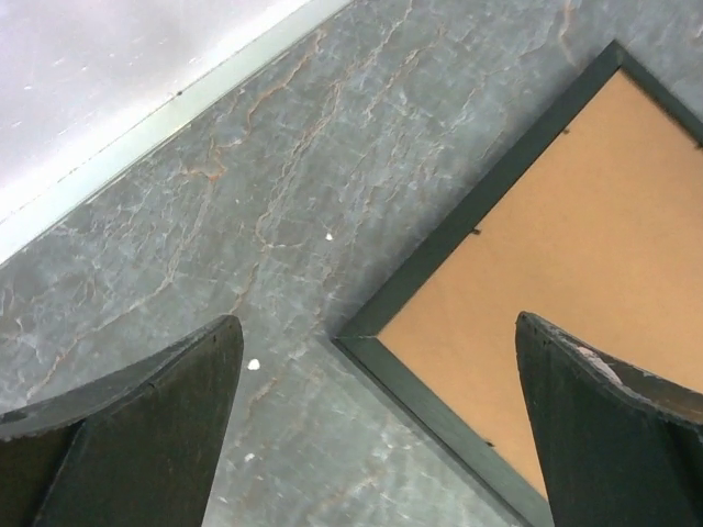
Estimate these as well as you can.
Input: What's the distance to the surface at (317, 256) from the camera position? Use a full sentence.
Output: Relative to the camera, the surface at (317, 256) sits at a depth of 326 millimeters.
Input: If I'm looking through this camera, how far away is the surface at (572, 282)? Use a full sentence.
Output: From the lens, the surface at (572, 282) is about 328 millimeters away.
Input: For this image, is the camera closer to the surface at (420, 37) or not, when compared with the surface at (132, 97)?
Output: no
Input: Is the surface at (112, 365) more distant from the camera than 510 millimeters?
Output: no
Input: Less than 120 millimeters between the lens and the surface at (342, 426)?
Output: no
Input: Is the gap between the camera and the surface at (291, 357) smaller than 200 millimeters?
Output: no
